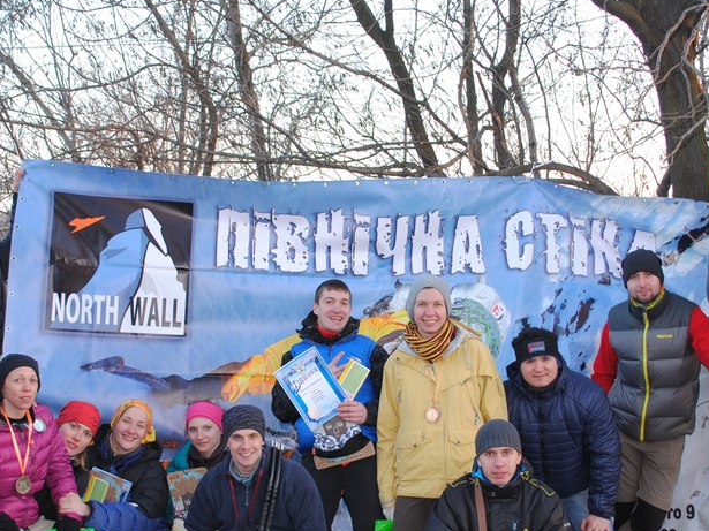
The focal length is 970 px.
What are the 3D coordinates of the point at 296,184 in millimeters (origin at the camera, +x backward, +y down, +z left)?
(-5867, -480, 346)

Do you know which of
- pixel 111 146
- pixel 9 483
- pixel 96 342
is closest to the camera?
pixel 9 483

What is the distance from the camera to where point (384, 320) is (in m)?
5.74

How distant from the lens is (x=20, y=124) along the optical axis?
705 cm

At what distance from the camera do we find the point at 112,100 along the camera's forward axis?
7.69 m

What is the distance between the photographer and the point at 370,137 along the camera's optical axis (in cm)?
722

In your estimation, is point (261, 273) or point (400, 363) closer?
point (400, 363)

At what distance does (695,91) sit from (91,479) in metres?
4.13

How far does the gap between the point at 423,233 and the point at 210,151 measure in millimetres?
1635

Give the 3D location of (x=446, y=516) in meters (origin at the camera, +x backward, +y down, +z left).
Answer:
(-4.15, 1.09, -0.40)

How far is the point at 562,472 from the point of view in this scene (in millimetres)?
4535

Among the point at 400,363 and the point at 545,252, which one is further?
the point at 545,252

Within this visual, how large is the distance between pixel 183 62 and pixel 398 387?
3.68 meters

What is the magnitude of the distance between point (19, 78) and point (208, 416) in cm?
398

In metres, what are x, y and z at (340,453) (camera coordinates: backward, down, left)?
(-4.83, 0.94, 0.07)

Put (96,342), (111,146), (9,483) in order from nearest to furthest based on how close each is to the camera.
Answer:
1. (9,483)
2. (96,342)
3. (111,146)

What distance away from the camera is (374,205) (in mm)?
5854

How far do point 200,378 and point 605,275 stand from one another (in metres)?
2.44

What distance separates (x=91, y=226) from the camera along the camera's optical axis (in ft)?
18.6

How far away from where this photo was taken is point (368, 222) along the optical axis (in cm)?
584

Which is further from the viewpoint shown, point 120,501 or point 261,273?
point 261,273

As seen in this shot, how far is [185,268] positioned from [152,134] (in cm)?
110

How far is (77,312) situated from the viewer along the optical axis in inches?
220
